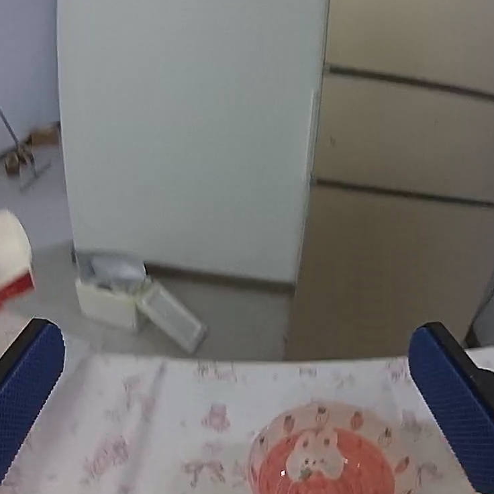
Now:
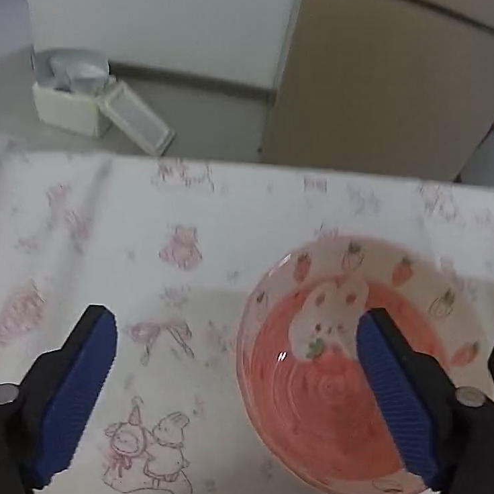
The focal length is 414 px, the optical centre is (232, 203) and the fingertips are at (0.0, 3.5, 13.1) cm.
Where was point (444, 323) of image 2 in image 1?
[388, 449]
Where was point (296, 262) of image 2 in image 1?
[284, 419]
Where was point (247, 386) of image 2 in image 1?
out of view
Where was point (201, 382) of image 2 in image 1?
out of view
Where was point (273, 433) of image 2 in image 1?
out of view
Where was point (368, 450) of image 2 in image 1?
out of view
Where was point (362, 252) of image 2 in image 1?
[327, 412]
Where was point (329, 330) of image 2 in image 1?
[314, 462]
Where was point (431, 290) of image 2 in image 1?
[376, 430]
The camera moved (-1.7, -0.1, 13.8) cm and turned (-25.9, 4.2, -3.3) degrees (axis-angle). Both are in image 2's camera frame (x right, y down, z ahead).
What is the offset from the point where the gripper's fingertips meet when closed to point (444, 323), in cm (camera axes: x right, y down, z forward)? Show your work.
Same point in image 1: (388, 449)
Lens distortion: large, but it mostly cancels out here
Without the rotation = (388, 449) rotated by (25.9, -4.2, 3.3) degrees = (328, 241)
Shift in x = 328 − 444 = -116 px
Pixels from centre = 328 − 232 = 96 px
Depth = (focal length × move right − pixels from centre × move ahead) / shift = (414 × (-1.7) − 96 × 13.8) / (-116) = (-703.8 − 1324.8) / (-116) = -2028.6 / (-116) = 17.5 cm
Right of the camera ≈ 10.3 cm
Down from the camera ≈ 5.8 cm
From the fingertips = (right, down, depth) − fingertips = (10.3, 5.8, 17.5) − (0.0, 3.5, 13.1) = (10.3, 2.3, 4.4) cm
Between the fingers? no
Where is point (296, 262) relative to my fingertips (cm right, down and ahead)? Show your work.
Same point in image 1: (284, 419)
Lens distortion: too large to triangulate
Depth by eye ≈ 18.0 cm
Right of the camera = (x − centre x) × depth / focal length = (296 − 232) × 18.0 / 414 = 2.8 cm
Down from the camera = (y − centre y) × depth / focal length = (262 − 203) × 18.0 / 414 = 2.6 cm
From the fingertips = (right, down, depth) − fingertips = (2.8, 2.6, 18.0) − (0.0, 3.5, 13.1) = (2.8, -0.9, 4.9) cm
Between the fingers? no
